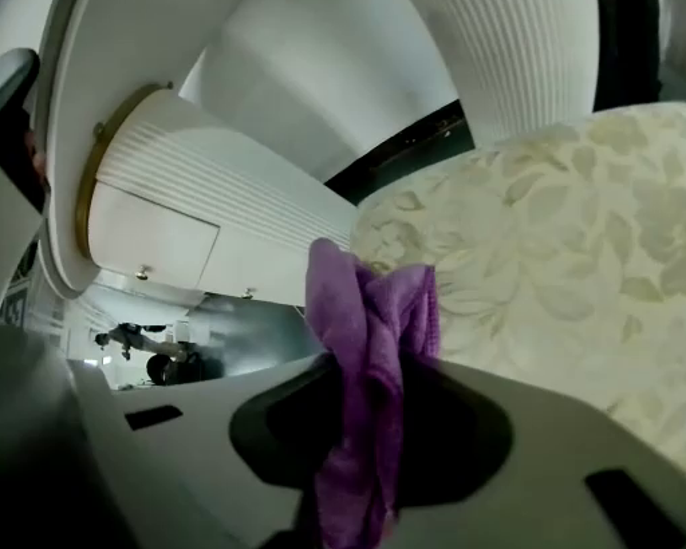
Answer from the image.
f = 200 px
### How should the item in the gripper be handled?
Grip it firmly; it's soft

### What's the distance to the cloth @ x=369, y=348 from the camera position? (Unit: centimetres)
9.2 centimetres.

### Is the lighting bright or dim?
Dim

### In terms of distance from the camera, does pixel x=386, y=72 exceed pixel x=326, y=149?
No.

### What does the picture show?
A gripper holds a purple cloth near a pale floral-patterned surface and white ribbed furniture, with a person in the background.

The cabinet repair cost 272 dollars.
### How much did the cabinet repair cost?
272 dollars

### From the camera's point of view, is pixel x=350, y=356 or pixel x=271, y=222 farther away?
Pixel x=271, y=222.

